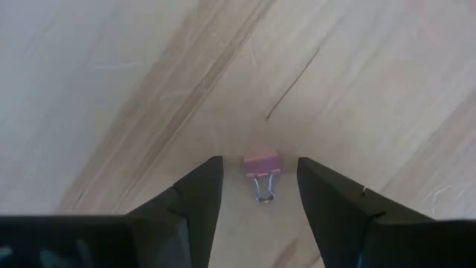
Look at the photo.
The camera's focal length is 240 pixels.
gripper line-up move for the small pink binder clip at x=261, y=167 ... 1 mm to the left; 6 mm up.
